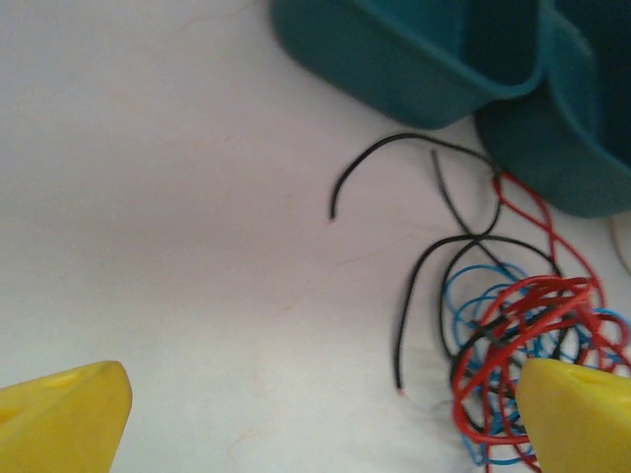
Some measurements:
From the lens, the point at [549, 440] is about 3 in away.
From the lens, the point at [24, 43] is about 6 in away.
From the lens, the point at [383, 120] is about 10 in away.
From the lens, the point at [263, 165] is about 8 in away.
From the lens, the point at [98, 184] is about 6 in away.
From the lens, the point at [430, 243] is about 9 in away.
